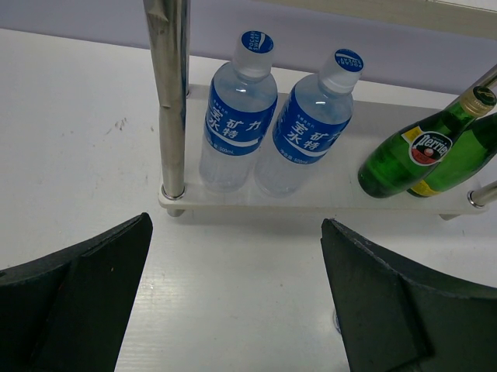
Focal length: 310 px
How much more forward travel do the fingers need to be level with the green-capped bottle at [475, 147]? about 18.3 cm
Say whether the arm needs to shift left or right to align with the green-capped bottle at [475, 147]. right
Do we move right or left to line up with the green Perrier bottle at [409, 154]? right
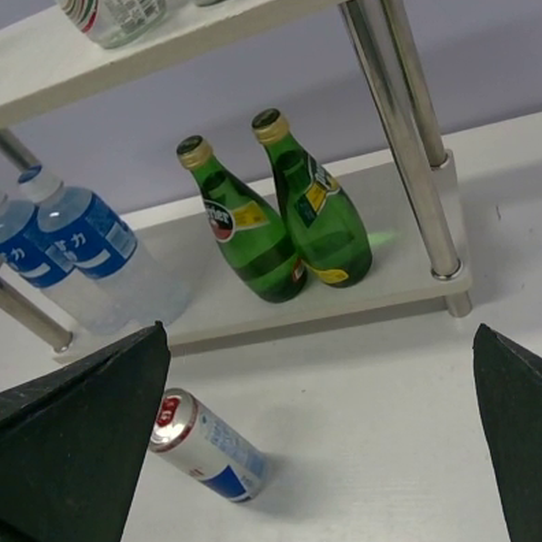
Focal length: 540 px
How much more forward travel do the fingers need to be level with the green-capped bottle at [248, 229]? about 25.8 cm
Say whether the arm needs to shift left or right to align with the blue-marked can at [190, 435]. left
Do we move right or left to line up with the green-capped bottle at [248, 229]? left
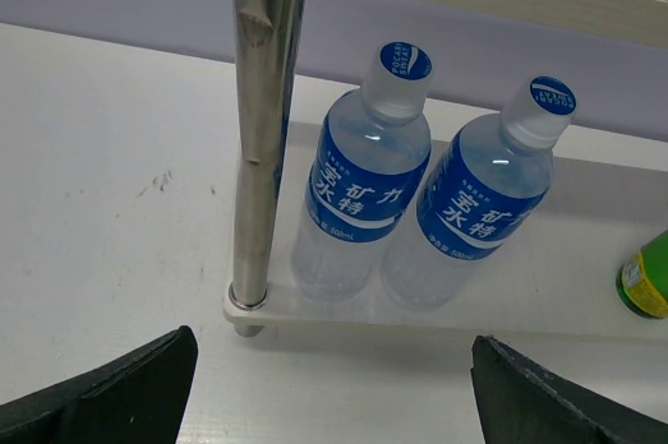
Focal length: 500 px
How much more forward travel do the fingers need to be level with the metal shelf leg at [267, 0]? about 8.9 cm
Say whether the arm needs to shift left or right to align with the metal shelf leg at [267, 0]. left
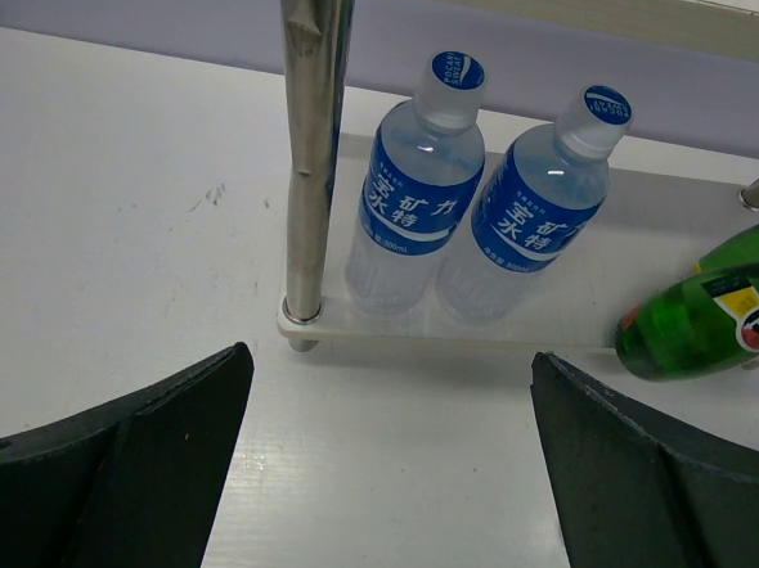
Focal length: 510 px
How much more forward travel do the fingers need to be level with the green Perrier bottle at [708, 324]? about 13.0 cm
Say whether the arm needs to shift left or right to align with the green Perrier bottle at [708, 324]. right
